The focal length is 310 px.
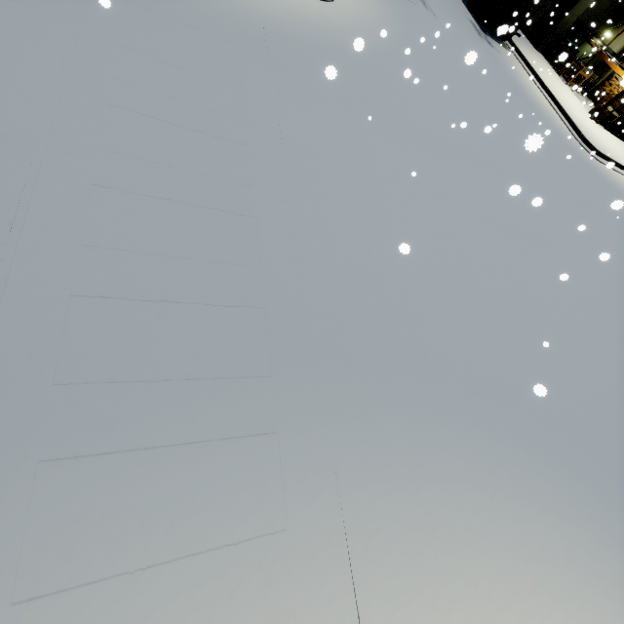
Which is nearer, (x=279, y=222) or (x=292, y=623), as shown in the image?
(x=292, y=623)

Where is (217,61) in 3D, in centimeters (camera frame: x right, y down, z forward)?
(-166, -442, 552)

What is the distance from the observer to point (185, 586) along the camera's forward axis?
2363 millimetres

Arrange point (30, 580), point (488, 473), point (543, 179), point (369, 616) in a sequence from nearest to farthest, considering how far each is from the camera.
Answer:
point (30, 580) → point (369, 616) → point (488, 473) → point (543, 179)

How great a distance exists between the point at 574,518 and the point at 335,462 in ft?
12.8

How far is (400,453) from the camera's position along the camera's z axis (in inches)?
144

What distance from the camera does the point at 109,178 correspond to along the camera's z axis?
3578 mm

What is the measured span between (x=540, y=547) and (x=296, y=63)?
937 centimetres

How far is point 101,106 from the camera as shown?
3.98 meters

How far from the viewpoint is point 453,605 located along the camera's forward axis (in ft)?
10.4

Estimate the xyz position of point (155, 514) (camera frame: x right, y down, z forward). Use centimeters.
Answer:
(-124, 160, 246)

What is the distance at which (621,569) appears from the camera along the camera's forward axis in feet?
14.4

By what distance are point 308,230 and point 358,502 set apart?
352 centimetres

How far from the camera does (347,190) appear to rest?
551 centimetres

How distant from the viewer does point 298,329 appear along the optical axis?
3.79 m

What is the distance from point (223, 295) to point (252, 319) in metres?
0.42

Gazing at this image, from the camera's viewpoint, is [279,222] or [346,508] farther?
[279,222]

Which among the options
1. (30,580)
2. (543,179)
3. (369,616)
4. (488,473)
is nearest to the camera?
(30,580)

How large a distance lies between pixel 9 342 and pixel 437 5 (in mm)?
22556

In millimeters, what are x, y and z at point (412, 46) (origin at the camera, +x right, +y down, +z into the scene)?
(3555, -9361, 10992)

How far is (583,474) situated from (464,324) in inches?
115

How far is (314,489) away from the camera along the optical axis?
3.07 metres

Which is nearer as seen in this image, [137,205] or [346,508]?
[346,508]
